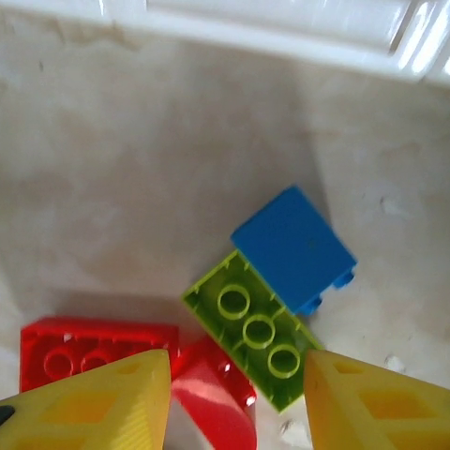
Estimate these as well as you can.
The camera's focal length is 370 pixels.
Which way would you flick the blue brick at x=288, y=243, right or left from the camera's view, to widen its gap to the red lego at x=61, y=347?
Right.
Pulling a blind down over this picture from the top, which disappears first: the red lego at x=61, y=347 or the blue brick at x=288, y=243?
The blue brick.
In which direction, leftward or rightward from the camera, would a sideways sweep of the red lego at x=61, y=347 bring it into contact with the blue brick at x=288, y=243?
Rightward.
